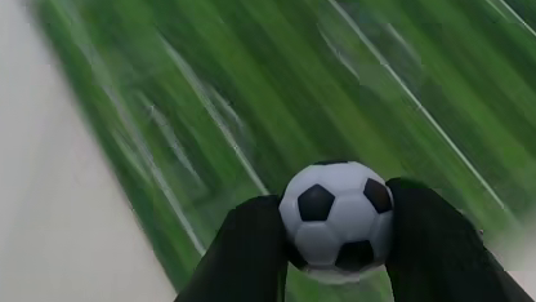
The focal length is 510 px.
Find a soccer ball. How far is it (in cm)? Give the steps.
Location: (339, 221)
Endpoints: (332, 162), (341, 283)
Size in the image = sqrt((341 - 332)^2 + (283 - 162)^2) = 121 px
Actual size: about 2.2 cm
Depth = focal length * actual size / size in the image = 510 * 2.2 / 121 = 9.3 cm
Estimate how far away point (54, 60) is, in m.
0.21
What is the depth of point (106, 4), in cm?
22.2
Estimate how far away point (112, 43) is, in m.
0.21
